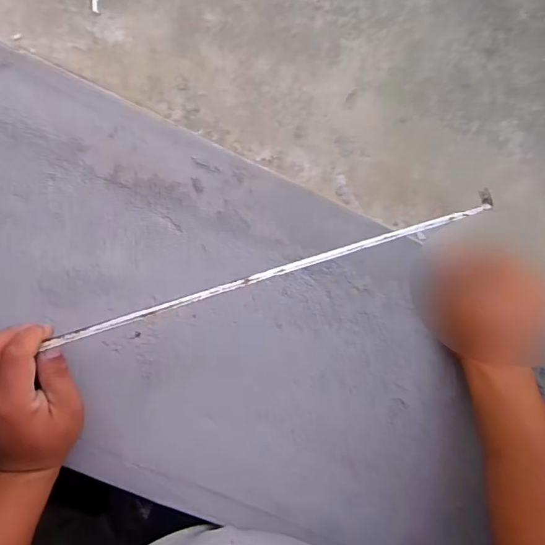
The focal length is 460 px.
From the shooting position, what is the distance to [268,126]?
7.328 ft

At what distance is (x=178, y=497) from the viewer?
1.629 ft

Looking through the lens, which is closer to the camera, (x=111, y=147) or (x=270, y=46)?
(x=111, y=147)

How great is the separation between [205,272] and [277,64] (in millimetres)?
1965

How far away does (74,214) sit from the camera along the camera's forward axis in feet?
1.53

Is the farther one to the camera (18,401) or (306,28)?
(306,28)

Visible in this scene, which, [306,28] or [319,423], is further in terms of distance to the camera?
[306,28]

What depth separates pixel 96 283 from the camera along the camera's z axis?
0.47 m

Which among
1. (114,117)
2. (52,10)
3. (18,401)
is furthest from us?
(52,10)

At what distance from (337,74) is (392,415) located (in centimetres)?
207.0

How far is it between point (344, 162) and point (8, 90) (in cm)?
188.9

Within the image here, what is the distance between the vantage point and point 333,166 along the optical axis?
2.25 m

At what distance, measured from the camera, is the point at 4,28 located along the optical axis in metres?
2.08

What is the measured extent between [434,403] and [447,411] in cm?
1.8

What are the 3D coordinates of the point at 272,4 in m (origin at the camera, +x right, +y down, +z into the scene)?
(0.001, -1.274, 2.181)

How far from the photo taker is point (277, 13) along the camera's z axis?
2.21m

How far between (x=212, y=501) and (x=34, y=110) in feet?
1.47

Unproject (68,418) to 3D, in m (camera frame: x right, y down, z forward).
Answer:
(-0.189, 0.135, 0.426)

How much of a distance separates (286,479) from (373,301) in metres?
0.22

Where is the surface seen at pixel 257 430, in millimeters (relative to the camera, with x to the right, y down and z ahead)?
(-16, 171, 497)

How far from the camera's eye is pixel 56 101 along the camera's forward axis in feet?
1.50

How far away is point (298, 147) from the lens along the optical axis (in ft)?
7.30

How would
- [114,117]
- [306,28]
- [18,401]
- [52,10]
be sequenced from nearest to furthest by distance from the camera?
1. [18,401]
2. [114,117]
3. [52,10]
4. [306,28]
